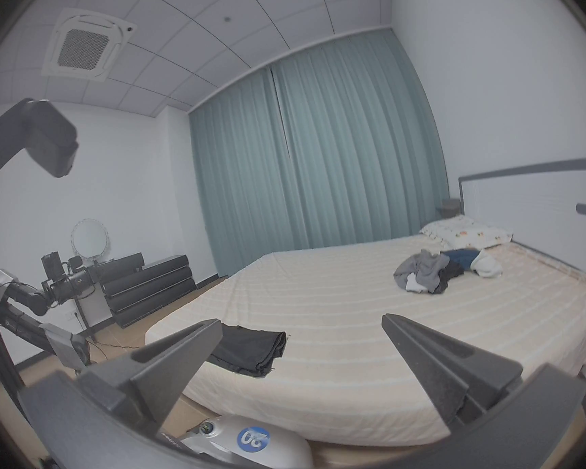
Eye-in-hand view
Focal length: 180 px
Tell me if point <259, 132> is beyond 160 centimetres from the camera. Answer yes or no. yes
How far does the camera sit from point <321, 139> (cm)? About 183.2 centimetres.
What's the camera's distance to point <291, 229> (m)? Depth: 2.183 metres.
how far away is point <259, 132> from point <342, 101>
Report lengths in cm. I get 109.8 centimetres.
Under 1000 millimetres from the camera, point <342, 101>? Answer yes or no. no
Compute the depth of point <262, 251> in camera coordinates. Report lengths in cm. Around 239.4 centimetres.
